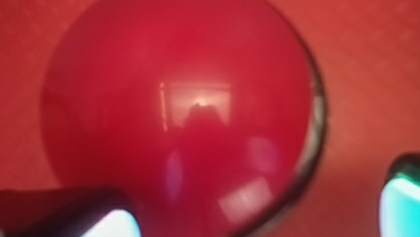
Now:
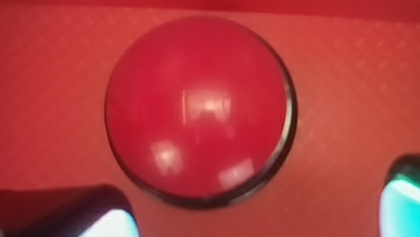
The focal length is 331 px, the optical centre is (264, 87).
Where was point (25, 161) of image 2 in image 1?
out of view
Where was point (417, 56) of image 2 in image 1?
out of view
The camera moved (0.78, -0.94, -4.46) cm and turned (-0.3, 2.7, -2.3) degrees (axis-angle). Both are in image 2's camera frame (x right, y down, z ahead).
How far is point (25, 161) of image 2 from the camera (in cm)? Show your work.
Match in image 1: out of view, so can't triangulate
Depth by eye ≈ 16.0 cm
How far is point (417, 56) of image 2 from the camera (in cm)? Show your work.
Match in image 1: out of view, so can't triangulate
Depth by eye ≈ 18.5 cm
